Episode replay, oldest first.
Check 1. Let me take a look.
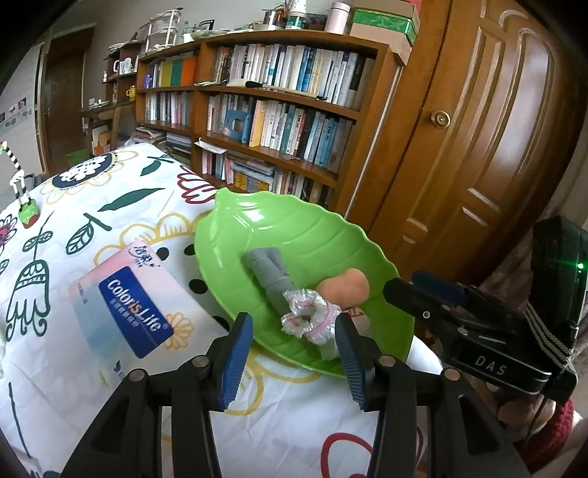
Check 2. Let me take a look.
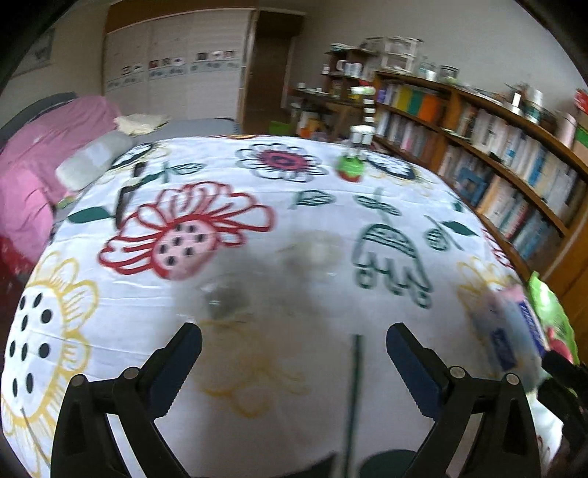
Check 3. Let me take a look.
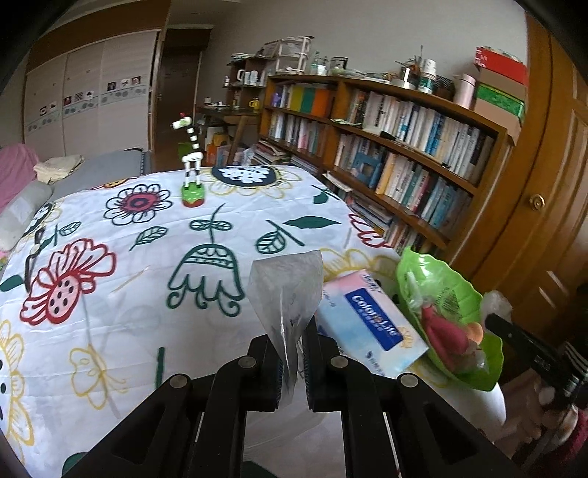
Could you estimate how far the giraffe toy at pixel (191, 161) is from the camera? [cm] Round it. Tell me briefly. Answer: The depth is 33 centimeters.
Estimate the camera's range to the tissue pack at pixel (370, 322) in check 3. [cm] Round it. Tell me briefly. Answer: It's 20 centimeters away.
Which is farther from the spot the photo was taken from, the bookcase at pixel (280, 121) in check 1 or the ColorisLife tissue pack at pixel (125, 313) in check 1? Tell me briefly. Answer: My answer is the bookcase.
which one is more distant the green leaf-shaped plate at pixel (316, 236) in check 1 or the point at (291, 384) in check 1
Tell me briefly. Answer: The green leaf-shaped plate at pixel (316, 236) in check 1 is farther.
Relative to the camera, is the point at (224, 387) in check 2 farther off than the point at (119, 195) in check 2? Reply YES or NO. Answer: NO
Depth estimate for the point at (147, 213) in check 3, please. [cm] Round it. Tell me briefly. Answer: 33 centimeters from the camera.
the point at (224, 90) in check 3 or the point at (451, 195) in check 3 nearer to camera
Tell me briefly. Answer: Closer: the point at (451, 195) in check 3
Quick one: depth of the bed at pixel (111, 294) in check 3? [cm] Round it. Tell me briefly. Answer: 21 centimeters.
